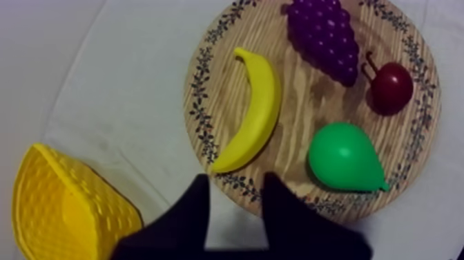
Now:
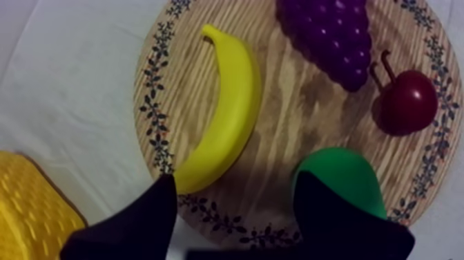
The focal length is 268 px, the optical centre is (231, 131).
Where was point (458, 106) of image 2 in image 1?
[435, 86]
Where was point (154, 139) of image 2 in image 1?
[202, 134]
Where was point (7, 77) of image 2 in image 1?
[61, 99]
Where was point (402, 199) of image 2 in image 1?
[399, 164]
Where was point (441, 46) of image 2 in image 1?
[416, 43]
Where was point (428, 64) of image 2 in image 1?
[406, 58]
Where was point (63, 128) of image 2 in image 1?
[120, 136]
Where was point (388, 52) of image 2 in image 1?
[371, 53]
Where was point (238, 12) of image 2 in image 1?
[260, 37]
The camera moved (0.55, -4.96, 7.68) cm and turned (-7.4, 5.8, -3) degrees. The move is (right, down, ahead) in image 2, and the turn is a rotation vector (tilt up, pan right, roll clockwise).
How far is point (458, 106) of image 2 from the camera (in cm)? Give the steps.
Same point in image 1: (435, 86)
Lens distortion: too large to triangulate
Depth by eye ≈ 18.3 cm
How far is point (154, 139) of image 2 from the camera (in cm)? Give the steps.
Same point in image 1: (202, 134)
Lens distortion: small
Without the rotation = (202, 134) rotated by (7.4, -5.8, 3) degrees = (175, 97)
Shift in y = 97 - 139 = -42 px
Pixels from centre = 97 - 131 = -34 px
Depth = (focal length · move down - pixels from centre · move ahead) / shift = (268 · (-4.96) - (-34) · 7.68) / (-42) = (-1329.28 - (-261.12)) / (-42) = -1068.16 / (-42) = 25.4 cm
